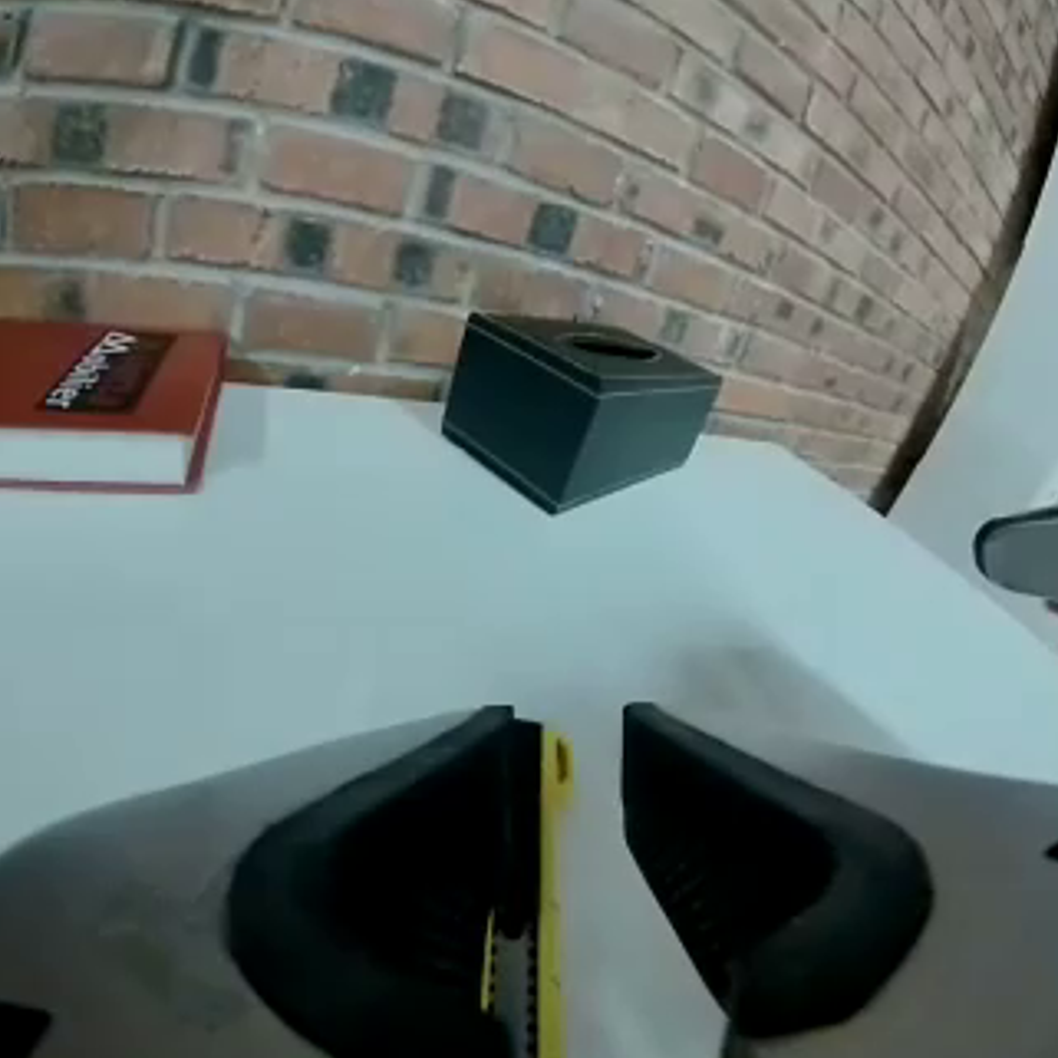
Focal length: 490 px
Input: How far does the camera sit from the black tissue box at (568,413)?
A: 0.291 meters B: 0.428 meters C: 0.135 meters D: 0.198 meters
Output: A
